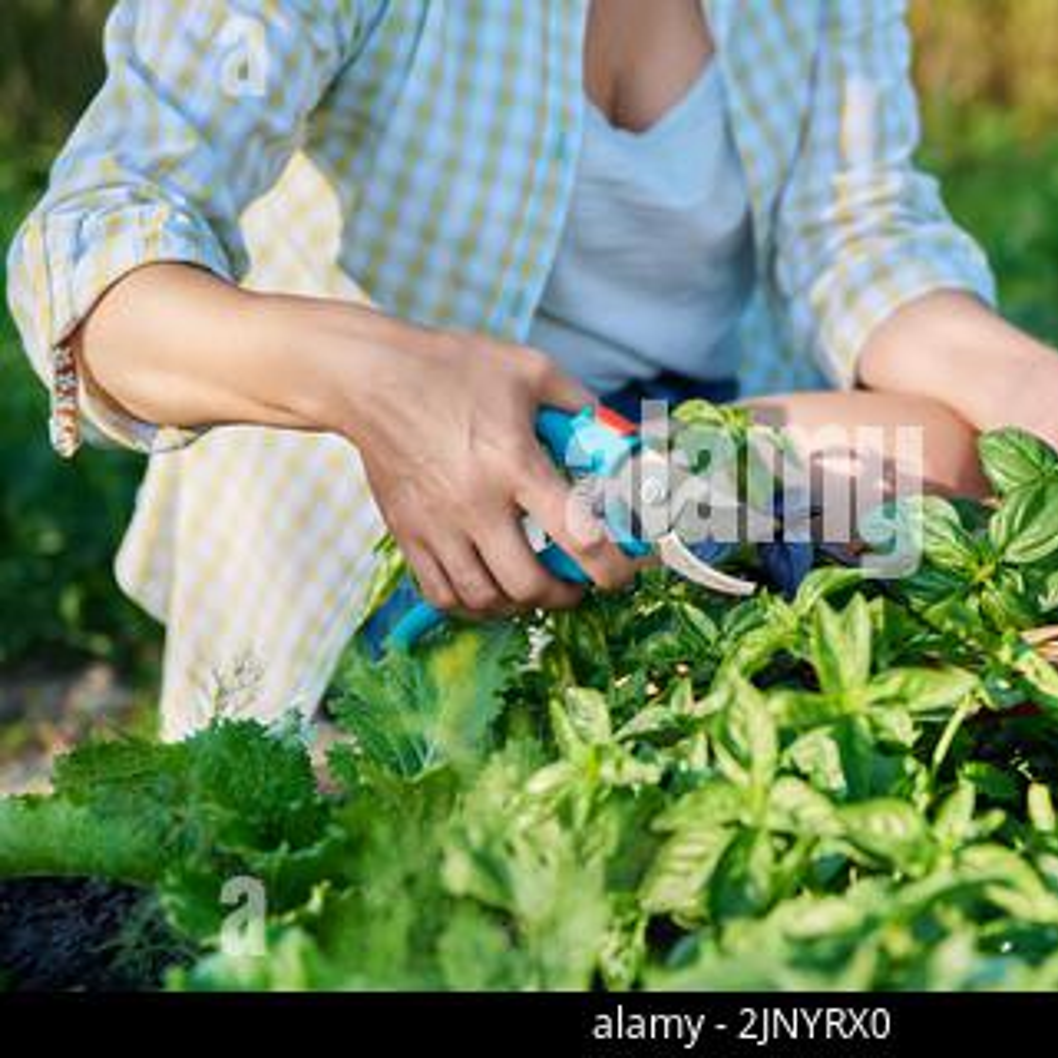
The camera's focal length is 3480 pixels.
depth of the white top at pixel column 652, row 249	2.26 meters
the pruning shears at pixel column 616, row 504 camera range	1.70 meters
